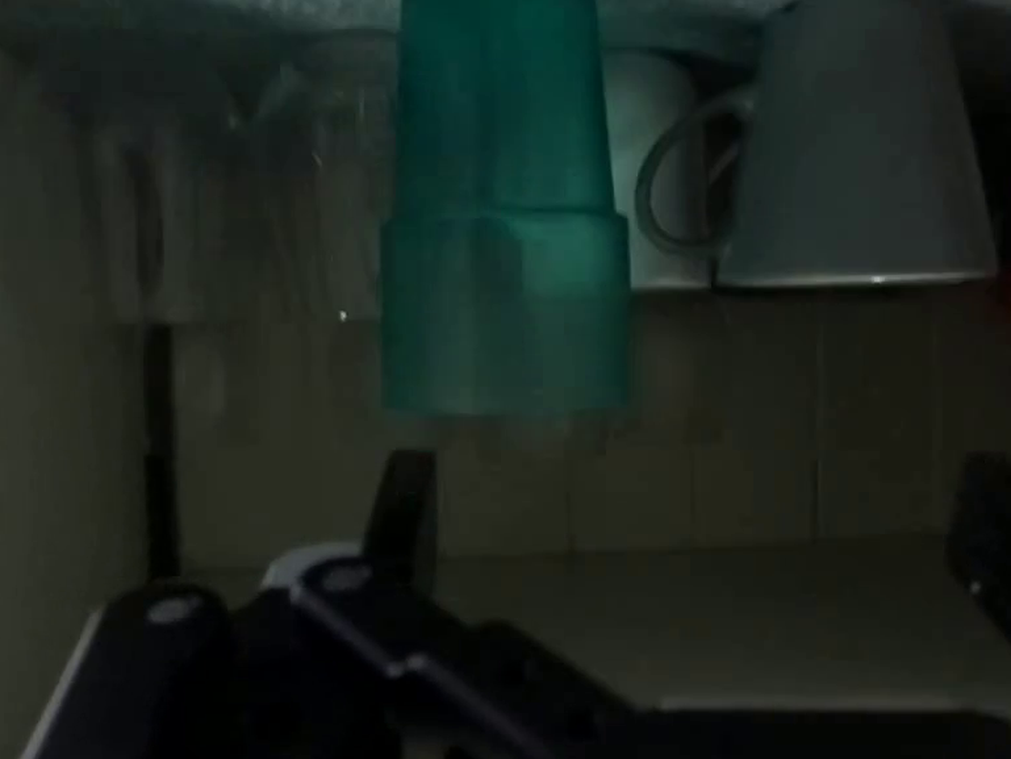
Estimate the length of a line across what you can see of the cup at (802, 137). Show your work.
Physical size ≈ 10.8 cm
Edges: (658, 142), (971, 133)
Apparent size = √((971 − 658)² + (142 − 133)²) = 313 px
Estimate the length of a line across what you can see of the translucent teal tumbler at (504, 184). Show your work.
Physical size ≈ 6.8 cm
Edges: (397, 187), (610, 183)
Apparent size = √((610 − 397)² + (187 − 183)²) = 213 px
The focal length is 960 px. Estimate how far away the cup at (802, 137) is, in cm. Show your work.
Depth = focal length × physical size / apparent size = 960 × 10.8 / 313 = 33.1 cm
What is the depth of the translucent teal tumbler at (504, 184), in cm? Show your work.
Depth = focal length × physical size / apparent size = 960 × 6.8 / 213 = 30.6 cm
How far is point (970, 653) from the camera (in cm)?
46.2
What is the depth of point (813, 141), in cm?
33.2
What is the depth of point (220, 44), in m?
0.366
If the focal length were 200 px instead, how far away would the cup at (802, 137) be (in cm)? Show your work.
Depth = focal length × physical size / apparent size = 200 × 10.8 / 313 = 6.9 cm
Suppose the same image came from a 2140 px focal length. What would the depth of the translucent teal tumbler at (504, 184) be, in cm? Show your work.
Depth = focal length × physical size / apparent size = 2140 × 6.8 / 213 = 68.3 cm
